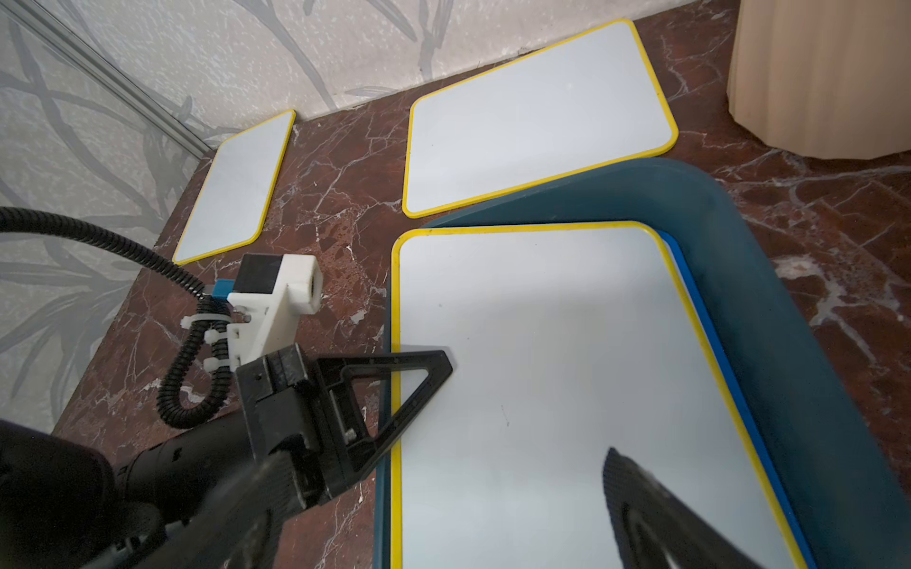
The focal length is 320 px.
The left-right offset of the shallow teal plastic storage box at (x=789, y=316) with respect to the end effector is 18.2 cm to the right.
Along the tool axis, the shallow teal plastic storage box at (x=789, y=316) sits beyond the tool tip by 8.4 cm.
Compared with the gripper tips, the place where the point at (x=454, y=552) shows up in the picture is lower.
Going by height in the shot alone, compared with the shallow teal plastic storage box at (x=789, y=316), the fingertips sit lower.
